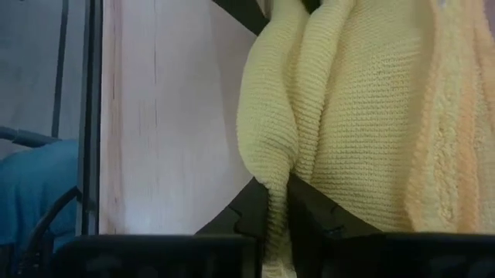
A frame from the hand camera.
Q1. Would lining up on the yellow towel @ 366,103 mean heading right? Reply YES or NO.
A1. YES

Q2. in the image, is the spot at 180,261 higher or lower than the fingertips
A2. lower

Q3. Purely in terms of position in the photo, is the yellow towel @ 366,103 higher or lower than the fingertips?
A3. higher

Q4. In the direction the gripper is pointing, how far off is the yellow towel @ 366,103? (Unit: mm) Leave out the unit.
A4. 6

